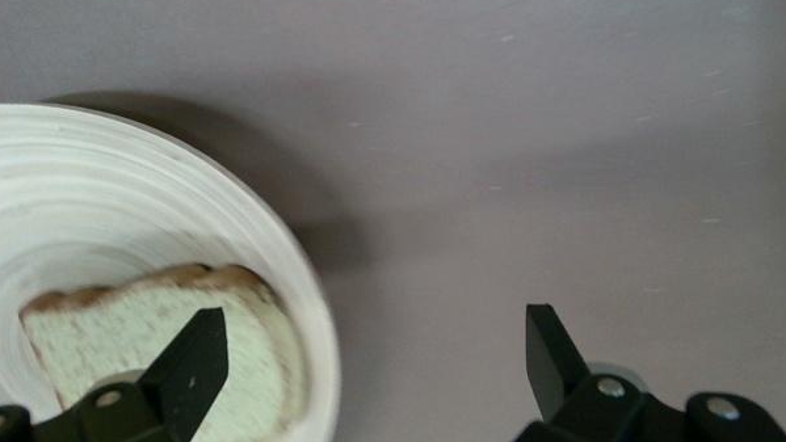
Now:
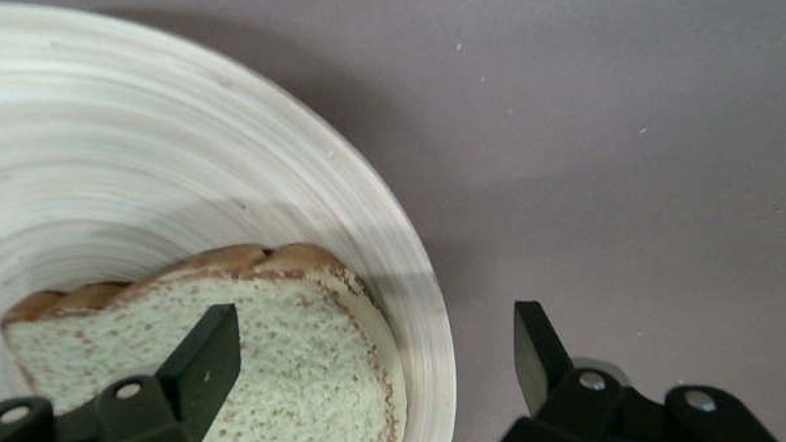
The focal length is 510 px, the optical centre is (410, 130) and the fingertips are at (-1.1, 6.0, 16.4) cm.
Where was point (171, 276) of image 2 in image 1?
[138, 284]
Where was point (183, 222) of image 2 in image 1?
[149, 246]
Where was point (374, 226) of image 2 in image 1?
[277, 253]
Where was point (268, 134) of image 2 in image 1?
[206, 191]
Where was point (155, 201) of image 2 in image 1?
[130, 231]
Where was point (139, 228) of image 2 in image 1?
[119, 249]
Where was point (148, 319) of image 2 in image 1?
[122, 315]
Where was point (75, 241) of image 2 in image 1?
[73, 257]
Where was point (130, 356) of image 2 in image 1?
[109, 340]
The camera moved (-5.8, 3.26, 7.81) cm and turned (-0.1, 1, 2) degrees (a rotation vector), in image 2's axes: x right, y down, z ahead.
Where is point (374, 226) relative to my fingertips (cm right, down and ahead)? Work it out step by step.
Same point in image 1: (277, 253)
Lens distortion: small
With the camera's turn undone = (277, 253) rotated by (0.1, -1, -2) degrees = (272, 257)
Shift in x = 272 - 374 = -102 px
Pixels from centre = 272 - 410 = -138 px
Depth = (focal length * move right - pixels from centre * move ahead) / shift = (510 * (-5.8) - (-138) * 7.81) / (-102) = (-2958 - (-1077.78)) / (-102) = -1880.22 / (-102) = 18.4 cm
Right of the camera = (x - centre x) * depth / focal length = (374 - 410) * 18.4 / 510 = -1.3 cm
Down from the camera = (y - centre y) * depth / focal length = (226 - 130) * 18.4 / 510 = 3.5 cm
Offset = (right, down, depth) - fingertips = (-1.3, 3.5, 18.4) - (-1.1, 6.0, 16.4) = (-0.2, -2.5, 2.0) cm
If I closed now, would that point be between the fingertips? no
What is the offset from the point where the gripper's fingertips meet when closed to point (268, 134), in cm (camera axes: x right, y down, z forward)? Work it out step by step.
Same point in image 1: (206, 191)
Lens distortion: small
With the camera's turn undone = (206, 191) rotated by (0.1, -1, -2) degrees = (198, 198)
Shift in x = 198 - 268 = -70 px
Pixels from centre = 198 - 410 = -212 px
Depth = (focal length * move right - pixels from centre * move ahead) / shift = (510 * (-5.8) - (-212) * 7.81) / (-70) = (-2958 - (-1655.72)) / (-70) = -1302.28 / (-70) = 18.6 cm
Right of the camera = (x - centre x) * depth / focal length = (268 - 410) * 18.6 / 510 = -5.2 cm
Down from the camera = (y - centre y) * depth / focal length = (134 - 130) * 18.6 / 510 = 0.1 cm
Offset = (right, down, depth) - fingertips = (-5.2, 0.1, 18.6) - (-1.1, 6.0, 16.4) = (-4.1, -5.9, 2.2) cm
If I closed now, would that point be between the fingertips? no
